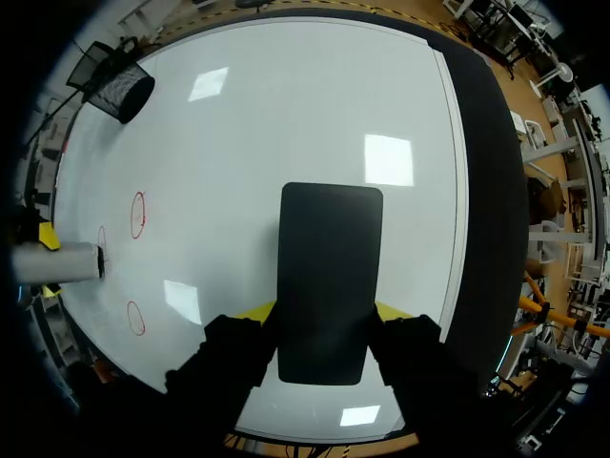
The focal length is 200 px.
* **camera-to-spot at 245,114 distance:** 15.7 centimeters
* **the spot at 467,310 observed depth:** 16.2 centimeters
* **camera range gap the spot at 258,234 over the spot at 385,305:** 6.2 centimeters
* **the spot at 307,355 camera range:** 8.8 centimeters
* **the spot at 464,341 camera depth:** 16.2 centimeters
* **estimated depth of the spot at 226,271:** 15.8 centimeters
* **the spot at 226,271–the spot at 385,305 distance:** 13.1 centimeters
